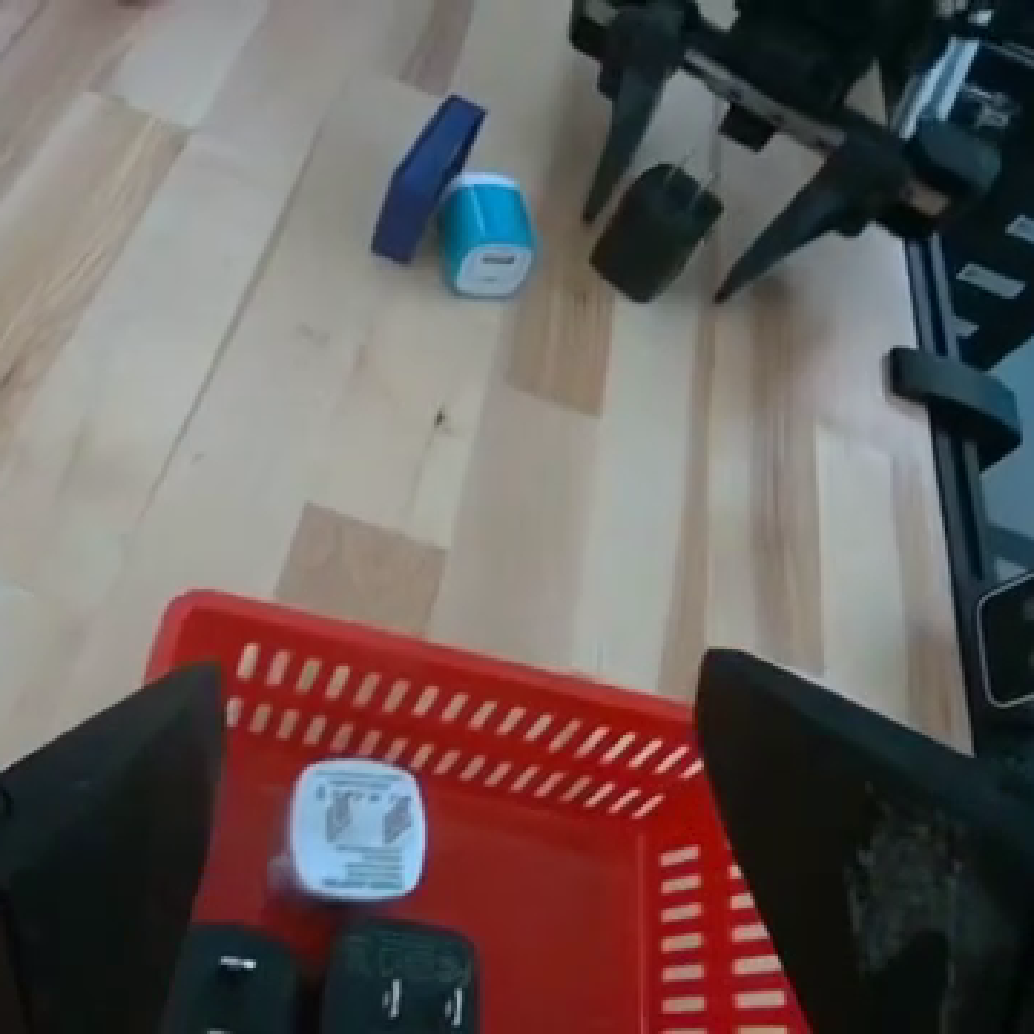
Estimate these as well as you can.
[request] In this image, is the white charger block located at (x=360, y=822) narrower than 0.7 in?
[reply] nope
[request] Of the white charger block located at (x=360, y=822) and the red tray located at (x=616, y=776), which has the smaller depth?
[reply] the white charger block
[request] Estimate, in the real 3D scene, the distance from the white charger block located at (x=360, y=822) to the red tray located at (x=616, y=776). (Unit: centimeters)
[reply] roughly 7 cm
